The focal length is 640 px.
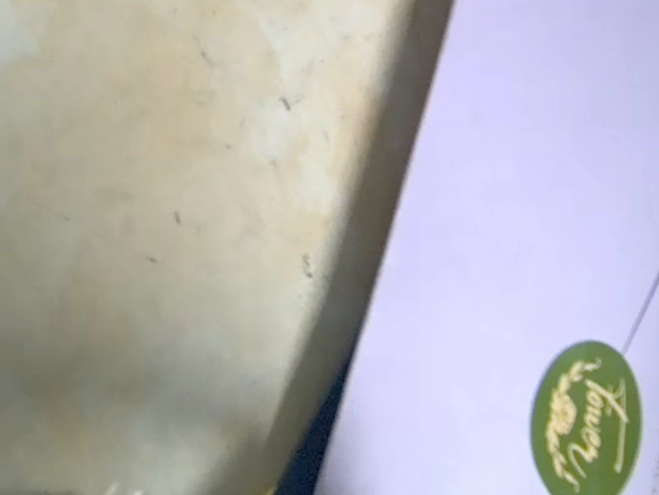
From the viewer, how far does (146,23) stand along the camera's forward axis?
0.100 metres

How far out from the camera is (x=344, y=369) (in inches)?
4.61

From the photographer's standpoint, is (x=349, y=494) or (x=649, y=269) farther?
(x=649, y=269)

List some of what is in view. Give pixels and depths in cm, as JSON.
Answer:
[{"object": "lilac envelope", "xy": [551, 197], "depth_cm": 13.7}]

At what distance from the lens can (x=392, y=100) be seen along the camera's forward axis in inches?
4.82

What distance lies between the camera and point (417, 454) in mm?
123

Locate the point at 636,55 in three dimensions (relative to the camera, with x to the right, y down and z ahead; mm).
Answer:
(68, -41, 150)

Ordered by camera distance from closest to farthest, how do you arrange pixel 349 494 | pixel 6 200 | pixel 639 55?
1. pixel 6 200
2. pixel 349 494
3. pixel 639 55

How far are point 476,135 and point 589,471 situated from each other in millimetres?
72

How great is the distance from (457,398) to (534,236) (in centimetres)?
3.5

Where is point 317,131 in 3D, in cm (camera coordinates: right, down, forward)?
(-0.3, -2.0, 11.5)

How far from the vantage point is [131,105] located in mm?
99

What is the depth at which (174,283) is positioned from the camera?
103 mm

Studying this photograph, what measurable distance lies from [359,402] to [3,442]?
0.059 m

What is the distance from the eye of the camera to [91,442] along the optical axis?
97 millimetres

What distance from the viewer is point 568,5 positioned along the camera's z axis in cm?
13.8

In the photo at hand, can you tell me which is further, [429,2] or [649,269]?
[649,269]
